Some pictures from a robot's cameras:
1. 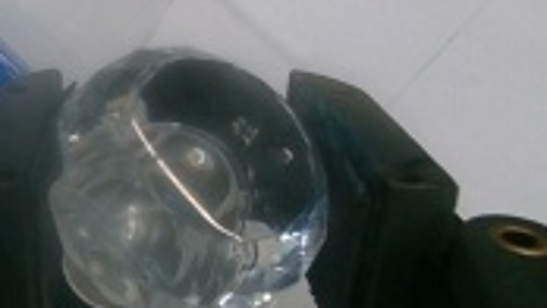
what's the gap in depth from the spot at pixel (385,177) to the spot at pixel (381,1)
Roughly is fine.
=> Roughly 16 cm farther from the camera.
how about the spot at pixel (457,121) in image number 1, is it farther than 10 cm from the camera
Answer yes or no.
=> Yes.
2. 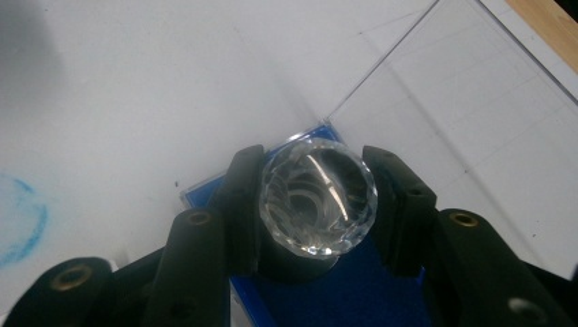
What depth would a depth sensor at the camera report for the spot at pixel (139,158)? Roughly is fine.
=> About 15 cm.
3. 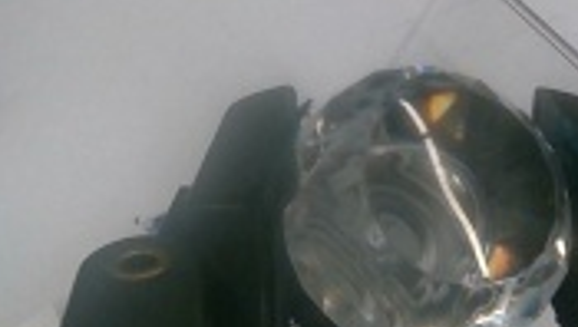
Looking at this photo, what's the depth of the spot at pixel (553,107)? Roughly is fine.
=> The camera is 10 cm from the spot at pixel (553,107).
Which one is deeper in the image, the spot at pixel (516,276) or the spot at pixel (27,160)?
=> It would be the spot at pixel (27,160).
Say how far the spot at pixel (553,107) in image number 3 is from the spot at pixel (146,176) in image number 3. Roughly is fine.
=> The distance is about 20 cm.
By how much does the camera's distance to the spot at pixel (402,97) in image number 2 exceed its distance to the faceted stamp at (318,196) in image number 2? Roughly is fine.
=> My estimate is 11 cm.
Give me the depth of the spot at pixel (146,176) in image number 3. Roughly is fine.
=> Its depth is about 28 cm.
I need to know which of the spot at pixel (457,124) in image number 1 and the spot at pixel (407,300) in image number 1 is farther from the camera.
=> The spot at pixel (457,124) in image number 1 is farther.
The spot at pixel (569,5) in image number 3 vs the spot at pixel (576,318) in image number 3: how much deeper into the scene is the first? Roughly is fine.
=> Looks like 28 cm.
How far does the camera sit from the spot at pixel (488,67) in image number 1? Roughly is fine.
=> It's 24 cm away.
